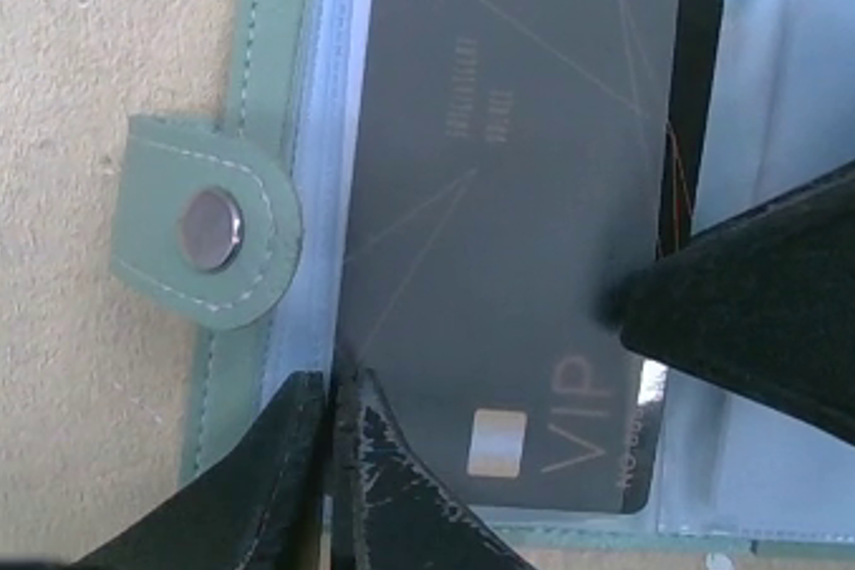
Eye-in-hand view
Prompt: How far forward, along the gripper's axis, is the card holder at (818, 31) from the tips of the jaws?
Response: approximately 4.8cm

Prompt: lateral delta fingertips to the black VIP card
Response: 3.1cm right

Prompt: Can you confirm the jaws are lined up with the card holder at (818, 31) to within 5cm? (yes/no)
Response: no

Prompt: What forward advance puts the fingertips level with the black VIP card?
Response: approximately 3.4cm

